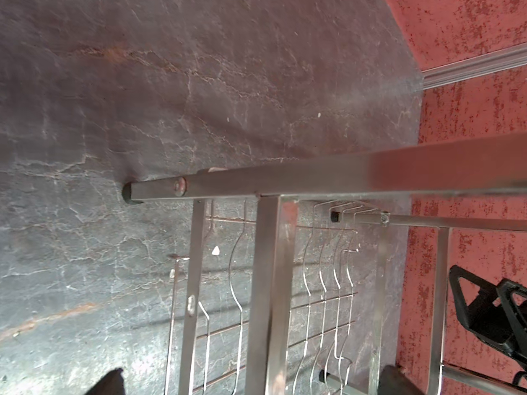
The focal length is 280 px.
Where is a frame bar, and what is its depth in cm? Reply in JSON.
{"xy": [275, 226], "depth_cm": 11.5}
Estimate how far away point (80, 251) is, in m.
0.19
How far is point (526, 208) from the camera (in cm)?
61.6
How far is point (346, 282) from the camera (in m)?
0.48
